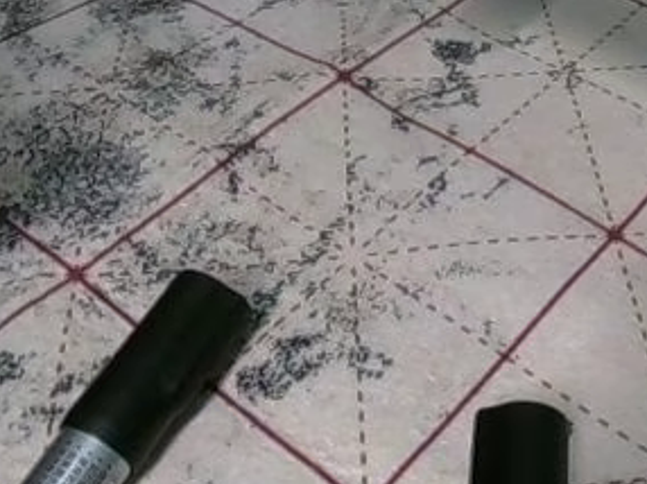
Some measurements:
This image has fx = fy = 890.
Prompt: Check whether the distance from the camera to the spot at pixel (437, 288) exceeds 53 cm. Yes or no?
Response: No.

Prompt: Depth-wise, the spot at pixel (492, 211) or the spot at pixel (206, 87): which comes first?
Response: The spot at pixel (492, 211).

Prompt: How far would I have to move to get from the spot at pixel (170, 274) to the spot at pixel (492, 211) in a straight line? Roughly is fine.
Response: Around 9 cm.

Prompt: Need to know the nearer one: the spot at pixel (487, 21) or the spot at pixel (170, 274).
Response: The spot at pixel (170, 274).

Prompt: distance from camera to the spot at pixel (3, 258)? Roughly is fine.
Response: Around 25 cm.

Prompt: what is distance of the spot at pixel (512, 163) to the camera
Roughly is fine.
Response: Around 25 cm.

